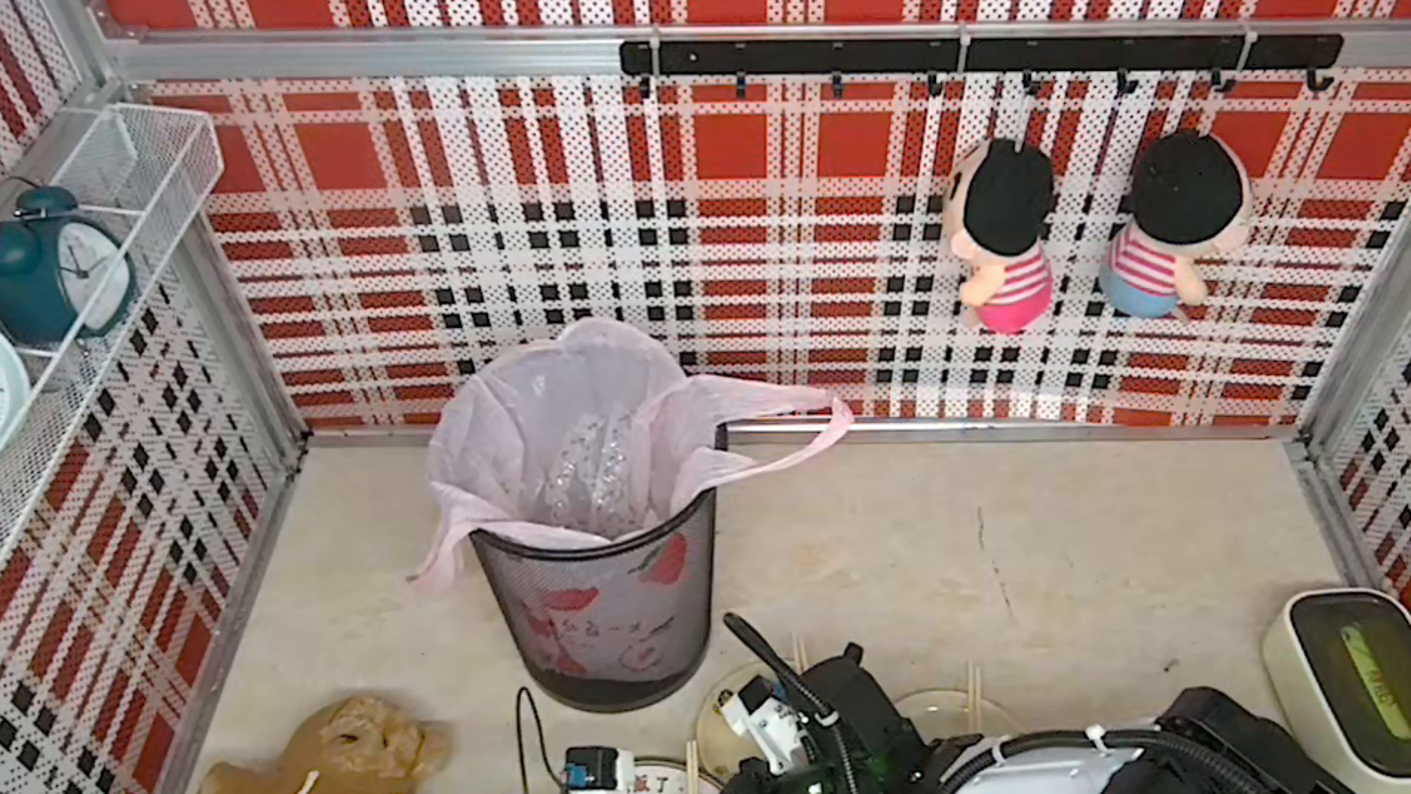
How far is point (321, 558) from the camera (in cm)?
114.6
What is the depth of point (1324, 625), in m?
0.989
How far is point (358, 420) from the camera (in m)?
1.281
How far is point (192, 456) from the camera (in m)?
1.093
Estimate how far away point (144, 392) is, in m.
1.003
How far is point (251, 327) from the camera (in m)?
1.152
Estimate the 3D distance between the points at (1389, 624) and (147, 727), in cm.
114.2
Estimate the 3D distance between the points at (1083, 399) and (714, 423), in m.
0.581
